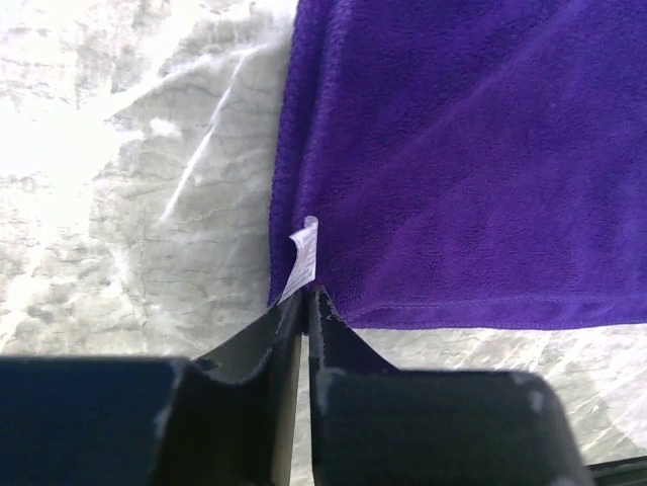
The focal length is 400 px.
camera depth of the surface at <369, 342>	19 cm
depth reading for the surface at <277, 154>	13 cm
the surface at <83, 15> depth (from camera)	10 cm
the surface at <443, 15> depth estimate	12 cm
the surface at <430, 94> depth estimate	14 cm
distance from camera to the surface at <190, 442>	4 cm
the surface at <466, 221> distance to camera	16 cm
